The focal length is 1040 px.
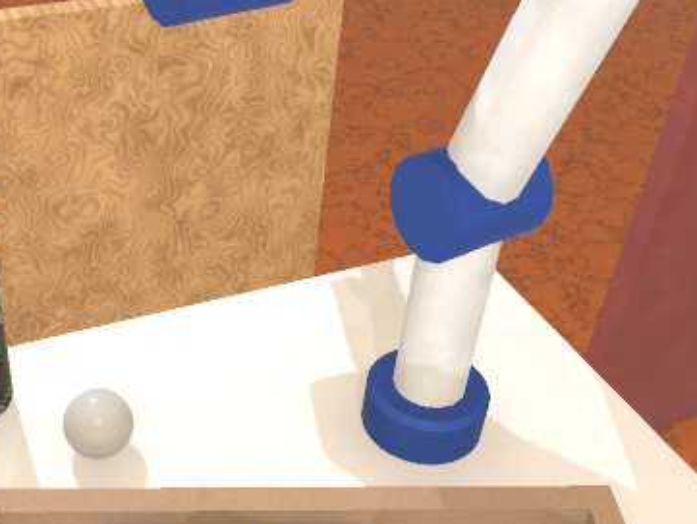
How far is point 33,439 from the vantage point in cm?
58.3

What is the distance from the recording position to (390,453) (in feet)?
1.971

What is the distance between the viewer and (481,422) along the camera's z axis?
1.974 feet

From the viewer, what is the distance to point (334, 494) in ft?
1.573

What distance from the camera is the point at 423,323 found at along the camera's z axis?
562 mm

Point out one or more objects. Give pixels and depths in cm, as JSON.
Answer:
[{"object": "ball", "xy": [97, 424], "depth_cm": 55.3}]

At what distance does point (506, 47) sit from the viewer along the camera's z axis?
45.7 cm

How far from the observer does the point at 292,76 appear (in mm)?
934
